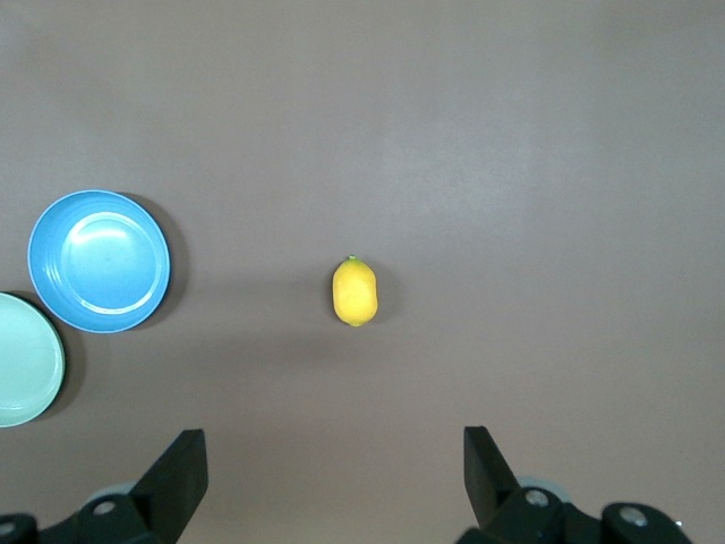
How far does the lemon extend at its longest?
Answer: approximately 8.8 cm
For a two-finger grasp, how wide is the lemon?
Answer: approximately 5.7 cm
